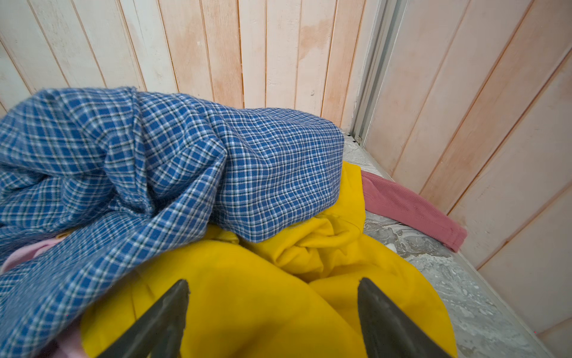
Find a blue checked shirt. Give the pixel, then the depth in centimetres. Answer "null" if you can't see it. [173, 161], 11.5 cm
Would you say the wall near [495, 139] lies more than 60 cm from where the camera is? True or false? Answer "null" if you can't see it. False.
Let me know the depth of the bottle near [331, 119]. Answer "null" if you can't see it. null
What's farther from the viewpoint: the surface at [303, 42] or the surface at [250, 126]? The surface at [303, 42].
